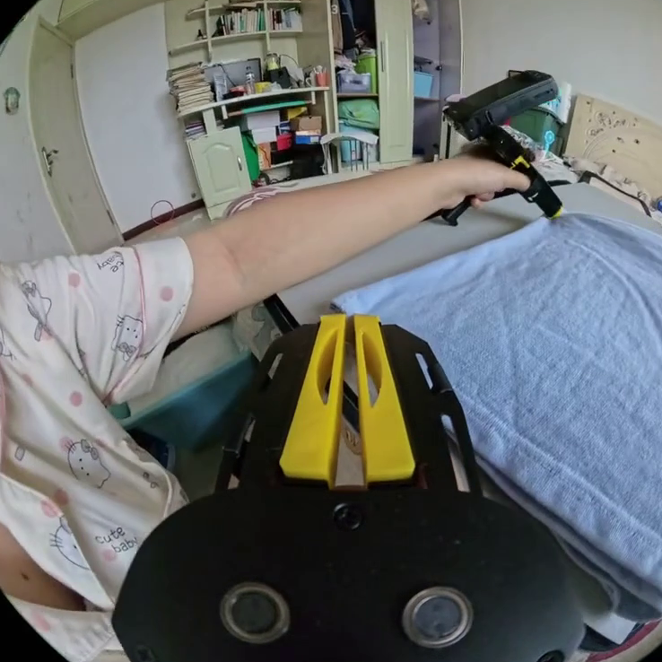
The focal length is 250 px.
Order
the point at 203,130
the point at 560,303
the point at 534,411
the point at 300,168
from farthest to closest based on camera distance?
the point at 300,168
the point at 203,130
the point at 560,303
the point at 534,411

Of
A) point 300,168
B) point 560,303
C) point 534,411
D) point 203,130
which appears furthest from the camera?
point 300,168

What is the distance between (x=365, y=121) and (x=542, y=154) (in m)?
1.771

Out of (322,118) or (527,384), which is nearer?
(527,384)

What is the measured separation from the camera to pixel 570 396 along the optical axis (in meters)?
0.116

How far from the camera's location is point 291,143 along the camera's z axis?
7.285ft

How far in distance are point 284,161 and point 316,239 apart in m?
2.751

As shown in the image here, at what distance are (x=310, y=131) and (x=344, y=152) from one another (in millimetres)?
416

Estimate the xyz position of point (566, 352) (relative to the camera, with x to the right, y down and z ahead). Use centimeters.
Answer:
(17.1, 1.6, 13.6)

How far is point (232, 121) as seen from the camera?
71.06 inches

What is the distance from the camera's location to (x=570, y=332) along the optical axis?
144 millimetres

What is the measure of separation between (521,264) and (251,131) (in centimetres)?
271.5

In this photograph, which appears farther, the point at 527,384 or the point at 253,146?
the point at 253,146

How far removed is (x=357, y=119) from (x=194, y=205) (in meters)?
1.968

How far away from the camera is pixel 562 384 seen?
0.123m

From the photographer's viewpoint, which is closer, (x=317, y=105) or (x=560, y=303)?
(x=560, y=303)

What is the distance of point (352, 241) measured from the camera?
0.219 metres

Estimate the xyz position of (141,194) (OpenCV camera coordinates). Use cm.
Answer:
(-208.2, -144.5, 210.3)

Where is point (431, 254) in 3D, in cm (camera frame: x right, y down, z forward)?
(10.0, -7.7, 23.5)

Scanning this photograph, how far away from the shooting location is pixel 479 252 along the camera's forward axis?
211 mm

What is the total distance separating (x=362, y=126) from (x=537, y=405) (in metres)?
3.007

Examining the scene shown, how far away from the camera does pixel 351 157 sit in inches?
91.94

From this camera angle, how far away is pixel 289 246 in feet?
0.677
